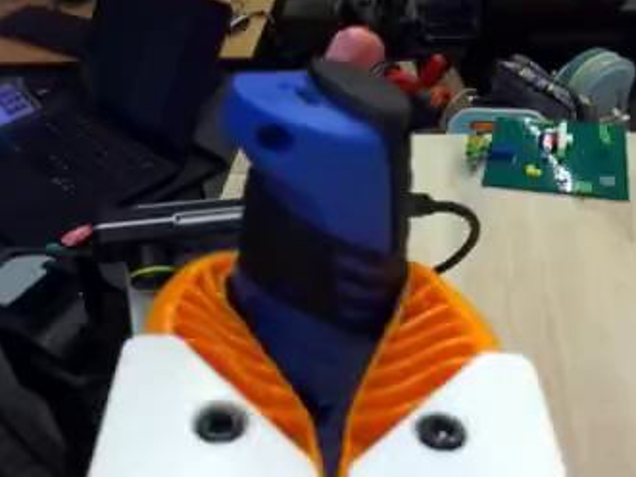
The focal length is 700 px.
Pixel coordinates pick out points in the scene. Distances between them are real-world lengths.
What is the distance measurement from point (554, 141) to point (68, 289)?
2.216 ft

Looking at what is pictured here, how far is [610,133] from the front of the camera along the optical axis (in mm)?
914

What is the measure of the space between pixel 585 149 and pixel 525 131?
0.265 feet

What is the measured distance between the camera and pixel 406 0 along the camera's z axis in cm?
292.4

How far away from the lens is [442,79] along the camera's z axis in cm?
124.1

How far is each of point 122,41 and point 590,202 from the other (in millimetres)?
675

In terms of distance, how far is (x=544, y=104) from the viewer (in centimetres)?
115.0

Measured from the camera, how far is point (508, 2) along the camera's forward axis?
2.355 m

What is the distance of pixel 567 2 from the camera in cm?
231.7

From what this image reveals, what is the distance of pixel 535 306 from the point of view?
0.667 meters

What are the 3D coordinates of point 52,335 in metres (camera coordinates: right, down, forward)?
(-0.152, 0.056, 0.404)

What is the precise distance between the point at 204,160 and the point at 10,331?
0.535 metres

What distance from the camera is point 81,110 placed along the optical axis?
106.4 cm

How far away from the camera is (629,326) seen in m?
0.645

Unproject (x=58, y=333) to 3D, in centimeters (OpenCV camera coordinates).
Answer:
(-15.0, 5.5, 40.5)

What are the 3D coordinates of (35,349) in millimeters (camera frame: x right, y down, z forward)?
(-163, 64, 405)

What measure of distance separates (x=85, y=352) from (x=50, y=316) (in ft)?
0.136
